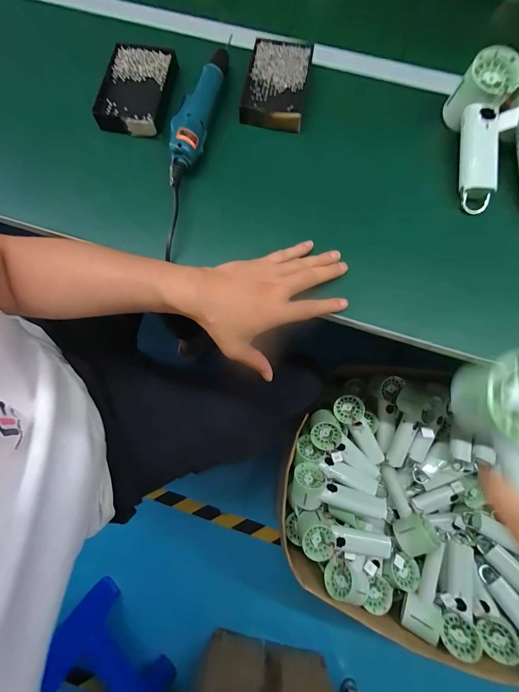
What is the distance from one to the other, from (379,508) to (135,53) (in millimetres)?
848

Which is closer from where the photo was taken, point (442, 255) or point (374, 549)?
point (442, 255)

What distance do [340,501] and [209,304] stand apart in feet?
1.51

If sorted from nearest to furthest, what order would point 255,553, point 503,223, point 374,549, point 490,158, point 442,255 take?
point 490,158, point 503,223, point 442,255, point 374,549, point 255,553

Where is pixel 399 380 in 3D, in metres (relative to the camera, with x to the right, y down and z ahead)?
(0.315, 0.077, 0.617)

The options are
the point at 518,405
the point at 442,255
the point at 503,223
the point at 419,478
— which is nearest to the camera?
the point at 518,405

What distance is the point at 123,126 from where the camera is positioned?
1.277ft

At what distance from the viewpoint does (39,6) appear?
472 mm

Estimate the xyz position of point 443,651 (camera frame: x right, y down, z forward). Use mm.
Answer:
(349, 578, 520)

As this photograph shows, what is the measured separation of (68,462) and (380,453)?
59.1 cm

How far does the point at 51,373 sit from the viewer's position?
32.9 centimetres

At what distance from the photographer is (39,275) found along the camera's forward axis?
31.5cm

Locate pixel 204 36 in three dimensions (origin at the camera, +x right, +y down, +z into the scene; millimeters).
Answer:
(-91, -513, 455)

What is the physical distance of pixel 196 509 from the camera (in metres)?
0.99

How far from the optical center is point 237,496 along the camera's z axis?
3.312 ft

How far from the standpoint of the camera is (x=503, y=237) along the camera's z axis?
15.88 inches

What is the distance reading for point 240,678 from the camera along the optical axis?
2.451 ft

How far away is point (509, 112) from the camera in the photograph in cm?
35.3

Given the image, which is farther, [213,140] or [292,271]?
[213,140]

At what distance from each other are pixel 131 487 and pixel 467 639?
0.96 meters

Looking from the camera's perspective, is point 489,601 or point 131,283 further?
point 489,601

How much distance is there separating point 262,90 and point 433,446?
0.76 m

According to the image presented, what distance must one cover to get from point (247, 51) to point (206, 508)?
3.978 ft
